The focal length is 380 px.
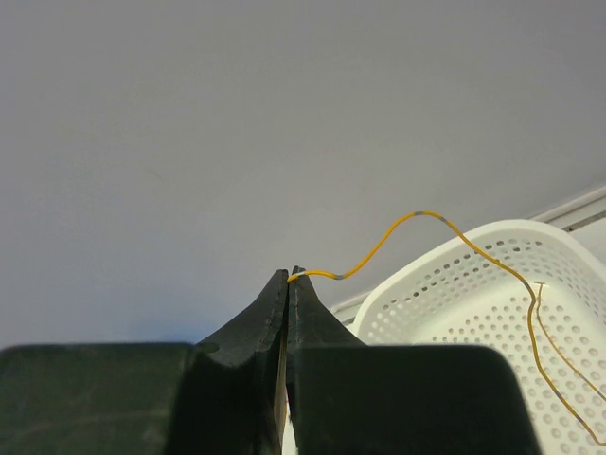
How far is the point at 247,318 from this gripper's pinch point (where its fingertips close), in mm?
56

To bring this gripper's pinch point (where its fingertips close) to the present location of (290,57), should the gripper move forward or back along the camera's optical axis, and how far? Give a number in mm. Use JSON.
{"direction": "forward", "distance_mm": 152}

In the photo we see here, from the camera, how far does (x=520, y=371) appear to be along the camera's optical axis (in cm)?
36.6

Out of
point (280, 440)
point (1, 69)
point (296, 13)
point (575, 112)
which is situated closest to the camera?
point (280, 440)

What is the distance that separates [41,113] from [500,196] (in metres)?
0.47

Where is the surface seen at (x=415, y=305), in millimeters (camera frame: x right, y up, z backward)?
(126, -86, -427)

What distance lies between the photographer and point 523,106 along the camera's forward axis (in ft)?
1.10

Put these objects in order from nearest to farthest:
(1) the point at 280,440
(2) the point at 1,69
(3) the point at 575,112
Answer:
(1) the point at 280,440
(2) the point at 1,69
(3) the point at 575,112

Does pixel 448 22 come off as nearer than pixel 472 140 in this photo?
Yes

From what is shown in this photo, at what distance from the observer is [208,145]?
36.0 centimetres

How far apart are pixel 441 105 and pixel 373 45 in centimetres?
8.7

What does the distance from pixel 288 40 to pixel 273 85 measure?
40 millimetres

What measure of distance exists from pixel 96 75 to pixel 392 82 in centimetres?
24.8

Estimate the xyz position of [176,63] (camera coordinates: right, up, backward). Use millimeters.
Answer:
(-105, 136, -302)

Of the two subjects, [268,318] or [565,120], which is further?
[565,120]

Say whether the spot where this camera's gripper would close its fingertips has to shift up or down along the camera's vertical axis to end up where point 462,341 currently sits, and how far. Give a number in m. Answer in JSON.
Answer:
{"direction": "down", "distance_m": 0.106}

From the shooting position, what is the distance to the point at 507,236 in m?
0.37

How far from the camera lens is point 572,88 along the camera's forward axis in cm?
32.5

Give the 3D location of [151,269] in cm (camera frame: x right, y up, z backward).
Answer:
(-20.6, -5.3, -49.9)

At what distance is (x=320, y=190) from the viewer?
15.92 inches

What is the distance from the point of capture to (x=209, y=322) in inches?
23.86

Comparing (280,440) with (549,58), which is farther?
(549,58)

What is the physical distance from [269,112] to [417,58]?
13.2cm

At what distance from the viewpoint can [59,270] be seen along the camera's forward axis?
0.50 metres

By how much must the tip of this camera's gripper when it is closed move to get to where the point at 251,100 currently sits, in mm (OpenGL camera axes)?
(-42, 133, -178)

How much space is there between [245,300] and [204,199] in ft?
0.68

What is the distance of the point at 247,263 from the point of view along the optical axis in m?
0.49
